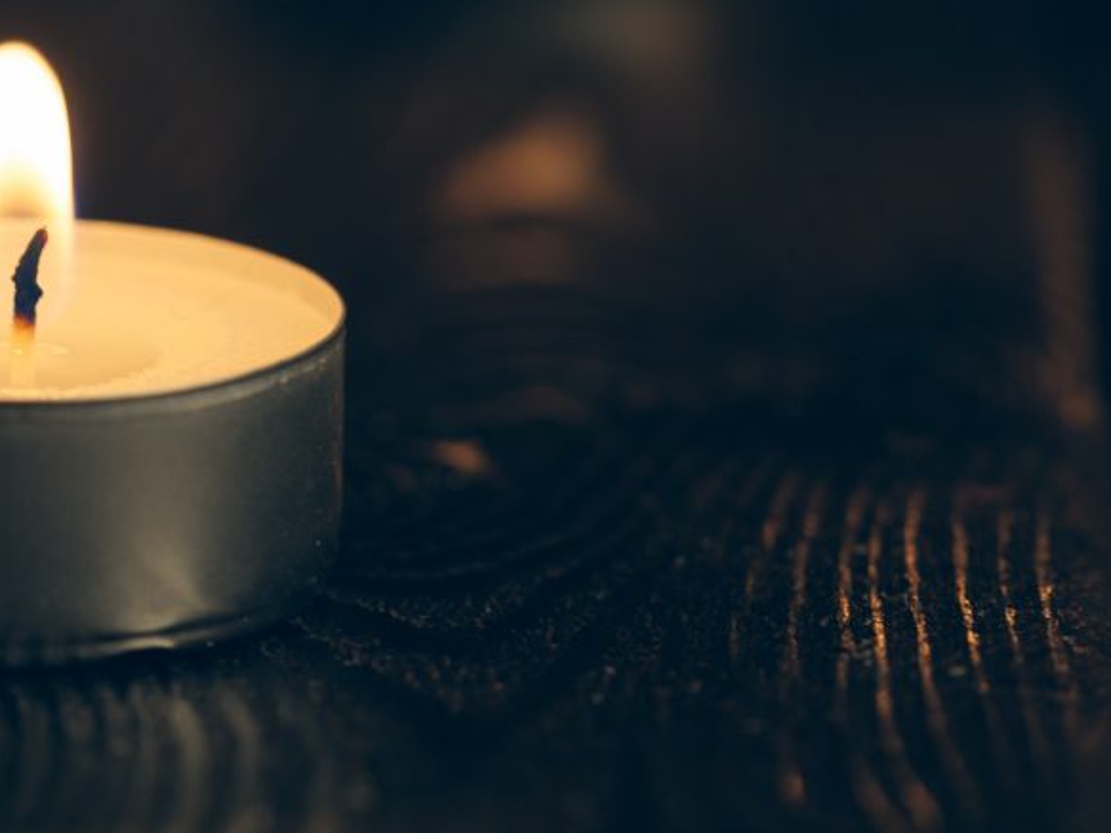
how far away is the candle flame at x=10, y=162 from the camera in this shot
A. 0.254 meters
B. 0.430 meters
A.
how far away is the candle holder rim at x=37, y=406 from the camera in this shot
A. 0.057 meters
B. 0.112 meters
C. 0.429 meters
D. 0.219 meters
D.
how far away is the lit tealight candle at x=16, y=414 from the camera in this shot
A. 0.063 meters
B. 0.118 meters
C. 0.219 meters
C.
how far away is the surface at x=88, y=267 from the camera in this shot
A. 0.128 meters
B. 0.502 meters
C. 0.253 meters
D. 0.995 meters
C.
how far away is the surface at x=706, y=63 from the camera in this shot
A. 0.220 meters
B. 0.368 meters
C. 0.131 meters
B.
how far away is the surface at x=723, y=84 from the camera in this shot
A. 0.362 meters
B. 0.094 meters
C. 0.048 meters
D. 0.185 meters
A.
